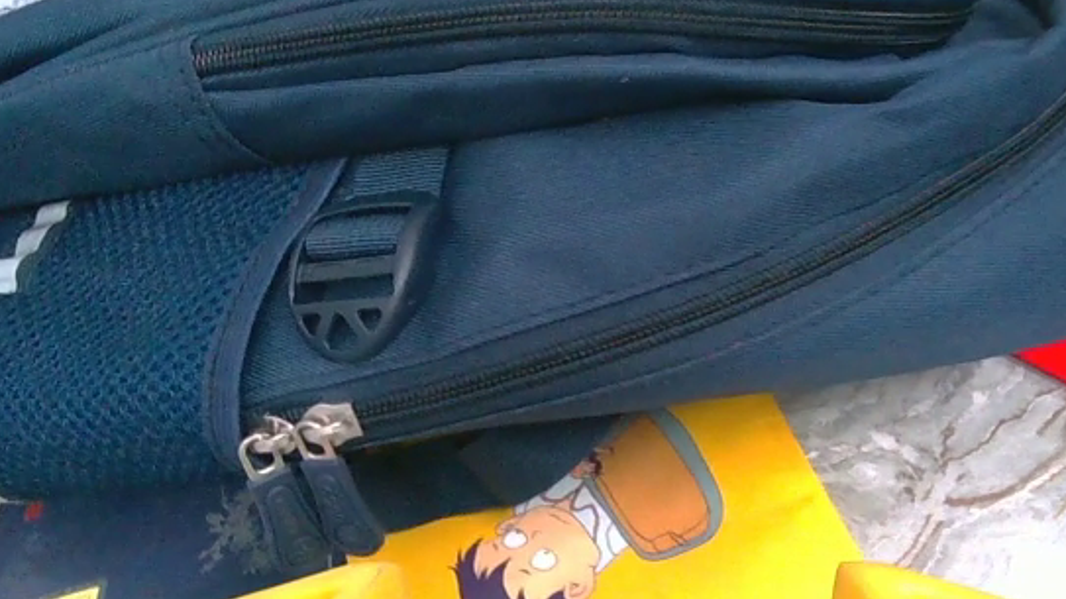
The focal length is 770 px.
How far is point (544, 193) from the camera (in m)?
0.169
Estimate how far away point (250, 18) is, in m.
0.170
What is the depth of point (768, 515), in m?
0.225
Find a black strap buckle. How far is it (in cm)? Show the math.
Position in the image: (354, 301)
Endpoints: (348, 361), (371, 200)
Size in the image = sqrt((371 - 348)**2 + (361 - 200)**2) = 163 px
True size ~ 3.7 cm
Depth = focal length * true size / size in the image = 770 * 3.7 / 163 = 17.5 cm
